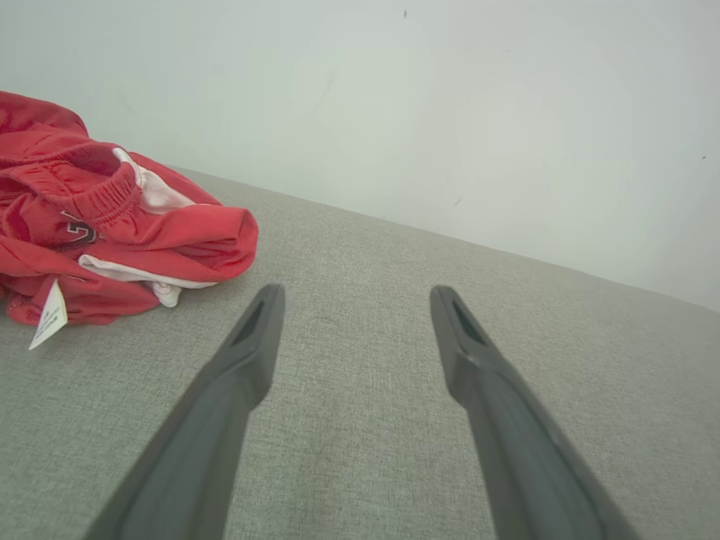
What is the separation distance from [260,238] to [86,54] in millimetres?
495

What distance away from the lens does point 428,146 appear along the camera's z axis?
63.0cm

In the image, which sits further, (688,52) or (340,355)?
(688,52)

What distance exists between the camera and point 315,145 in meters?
0.625

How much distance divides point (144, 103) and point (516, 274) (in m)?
0.624

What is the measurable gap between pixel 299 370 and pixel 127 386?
99mm

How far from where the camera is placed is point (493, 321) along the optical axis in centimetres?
33.2

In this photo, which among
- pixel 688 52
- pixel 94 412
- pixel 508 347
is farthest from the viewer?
pixel 688 52

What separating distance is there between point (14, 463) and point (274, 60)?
1.909 ft

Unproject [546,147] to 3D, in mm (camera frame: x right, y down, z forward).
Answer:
(314, -207, 633)

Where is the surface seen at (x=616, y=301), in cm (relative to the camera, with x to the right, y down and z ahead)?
(31.1, 3.8, 44.8)

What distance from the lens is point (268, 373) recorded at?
0.085 metres

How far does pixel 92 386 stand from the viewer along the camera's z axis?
7.42 inches

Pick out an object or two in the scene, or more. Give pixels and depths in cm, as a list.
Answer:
- garment (44,217): 19.3 cm

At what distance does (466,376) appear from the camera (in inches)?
3.23

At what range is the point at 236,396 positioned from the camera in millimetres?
72

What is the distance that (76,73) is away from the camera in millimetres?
559

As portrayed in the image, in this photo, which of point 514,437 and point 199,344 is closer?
point 514,437
